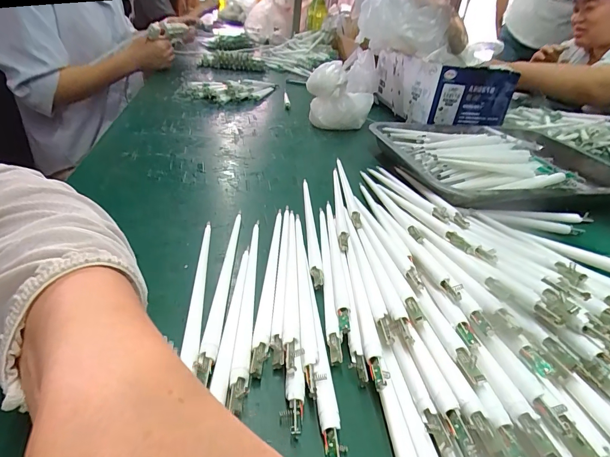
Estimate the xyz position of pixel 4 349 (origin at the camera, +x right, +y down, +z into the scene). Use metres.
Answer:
(-0.120, 0.048, 0.146)

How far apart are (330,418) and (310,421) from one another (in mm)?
12

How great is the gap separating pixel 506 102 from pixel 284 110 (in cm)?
42.1

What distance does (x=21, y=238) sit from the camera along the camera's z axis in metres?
0.179

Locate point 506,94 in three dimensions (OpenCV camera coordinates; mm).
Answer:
(367, -245, 670)

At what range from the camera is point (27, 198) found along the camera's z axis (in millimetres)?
211

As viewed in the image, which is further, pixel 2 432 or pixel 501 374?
pixel 501 374

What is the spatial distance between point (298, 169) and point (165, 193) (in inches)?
7.34

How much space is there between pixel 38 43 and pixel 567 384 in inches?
39.85

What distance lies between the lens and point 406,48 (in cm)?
71.8

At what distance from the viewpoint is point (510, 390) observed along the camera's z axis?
0.663 feet

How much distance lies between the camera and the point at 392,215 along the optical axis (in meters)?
0.386

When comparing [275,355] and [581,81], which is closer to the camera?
[275,355]

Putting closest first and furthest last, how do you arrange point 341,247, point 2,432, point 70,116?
point 2,432, point 341,247, point 70,116

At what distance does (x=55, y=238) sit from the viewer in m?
0.175

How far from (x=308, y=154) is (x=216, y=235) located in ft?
0.850

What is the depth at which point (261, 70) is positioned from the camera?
3.467 ft

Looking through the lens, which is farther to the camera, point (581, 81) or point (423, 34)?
point (581, 81)

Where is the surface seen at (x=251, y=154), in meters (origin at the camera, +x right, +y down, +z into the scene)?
(-0.077, -0.107, 0.529)

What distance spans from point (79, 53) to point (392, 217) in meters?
0.970

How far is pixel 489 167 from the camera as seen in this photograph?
48.3cm

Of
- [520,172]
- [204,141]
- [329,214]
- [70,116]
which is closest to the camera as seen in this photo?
[329,214]

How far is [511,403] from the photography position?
0.197m
